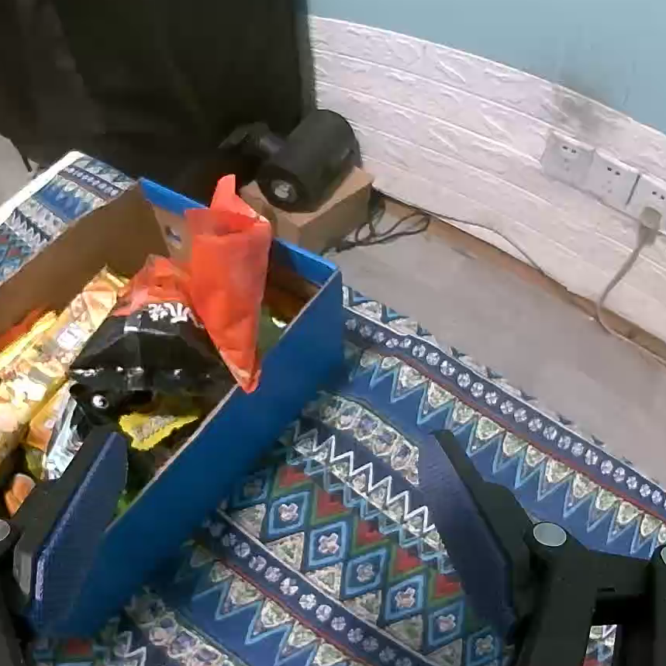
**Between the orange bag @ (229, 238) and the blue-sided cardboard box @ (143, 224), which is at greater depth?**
The blue-sided cardboard box

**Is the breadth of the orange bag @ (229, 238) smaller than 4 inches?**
Yes

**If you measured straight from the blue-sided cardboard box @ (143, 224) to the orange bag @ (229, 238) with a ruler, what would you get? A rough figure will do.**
Around 9 inches

